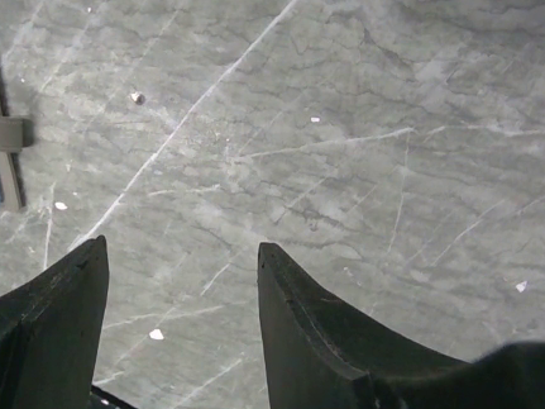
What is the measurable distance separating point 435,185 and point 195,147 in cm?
12.7

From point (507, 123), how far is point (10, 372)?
0.817 feet

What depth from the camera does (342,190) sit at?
29.6 cm

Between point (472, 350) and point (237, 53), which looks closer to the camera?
point (237, 53)

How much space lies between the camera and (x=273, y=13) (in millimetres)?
266

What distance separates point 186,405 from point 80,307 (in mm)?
300

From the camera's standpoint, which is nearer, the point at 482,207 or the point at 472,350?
the point at 482,207

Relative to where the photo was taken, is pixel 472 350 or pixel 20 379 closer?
pixel 20 379

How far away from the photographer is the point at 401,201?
0.958 ft

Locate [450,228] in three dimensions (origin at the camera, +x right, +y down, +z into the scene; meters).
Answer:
(0.089, 0.012, 0.294)

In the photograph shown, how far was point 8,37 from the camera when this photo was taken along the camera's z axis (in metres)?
0.300

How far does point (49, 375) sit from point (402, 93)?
22.1cm

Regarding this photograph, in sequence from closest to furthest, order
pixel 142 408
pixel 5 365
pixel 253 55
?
1. pixel 5 365
2. pixel 253 55
3. pixel 142 408

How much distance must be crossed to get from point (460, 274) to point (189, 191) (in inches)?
6.01

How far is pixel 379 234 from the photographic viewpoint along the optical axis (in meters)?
0.302

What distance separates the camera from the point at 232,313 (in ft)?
1.129

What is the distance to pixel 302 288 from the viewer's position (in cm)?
10.8

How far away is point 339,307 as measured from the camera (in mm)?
100

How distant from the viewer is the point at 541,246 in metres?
0.288

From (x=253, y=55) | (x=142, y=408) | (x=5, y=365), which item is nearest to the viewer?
(x=5, y=365)

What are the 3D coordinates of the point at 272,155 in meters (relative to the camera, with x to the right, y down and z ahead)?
(-0.001, -0.027, 0.296)

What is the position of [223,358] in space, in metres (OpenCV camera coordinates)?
(-0.033, 0.100, 0.360)

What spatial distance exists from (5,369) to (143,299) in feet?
0.961
